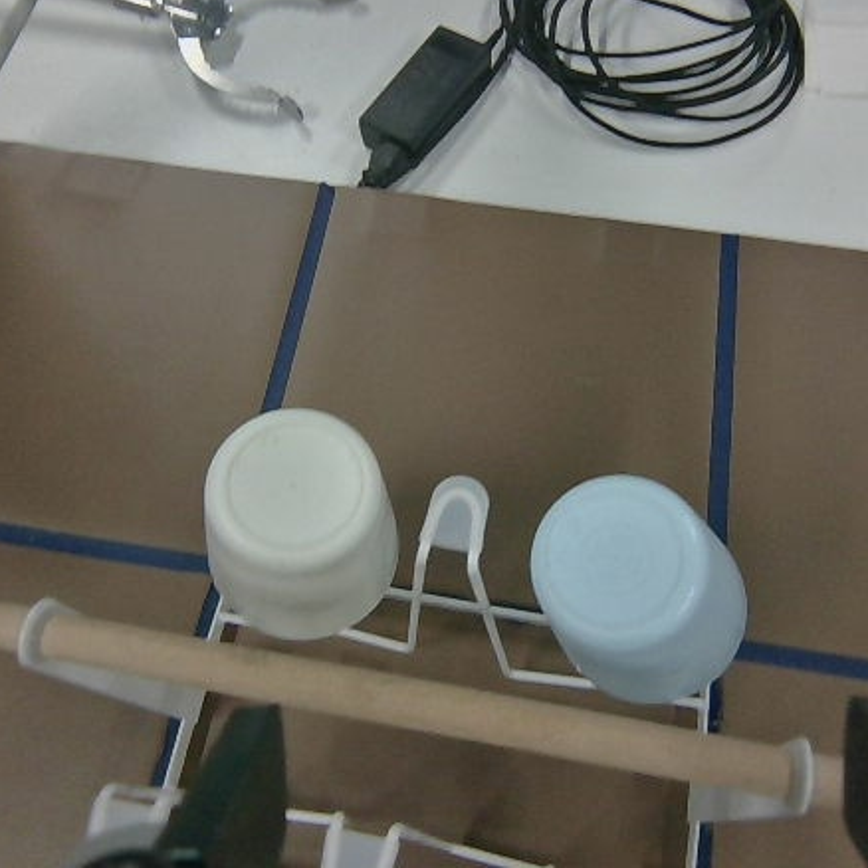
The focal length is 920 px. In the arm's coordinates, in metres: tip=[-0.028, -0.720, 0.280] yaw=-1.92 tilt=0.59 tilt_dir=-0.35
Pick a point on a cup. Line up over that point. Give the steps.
Cup: at (639, 589)
Going straight down, the gripper lands at: (526, 814)
Gap right in the picture ≈ 0.034 m
Gap up in the picture ≈ 0.057 m
Picture right, in the arm's axes = (cos(yaw), sin(yaw)) = (cos(-1.92), sin(-1.92)) = (-0.342, -0.940)
Picture up, in the arm's axes = (-sin(yaw), cos(yaw)) = (0.940, -0.342)
Move = gap right × picture right + gap up × picture up = 0.034 × (-0.342, -0.940) + 0.057 × (0.940, -0.342) = (0.042, -0.051) m
Goal = tip + move = (-0.028, -0.720) + (0.042, -0.051) = (0.014, -0.771) m
Distance to move = √(0.042² + (-0.051)²) = 0.066 m
Lined up before the move (within 0.02 m)? 0.066 ≥ 0.02, so no
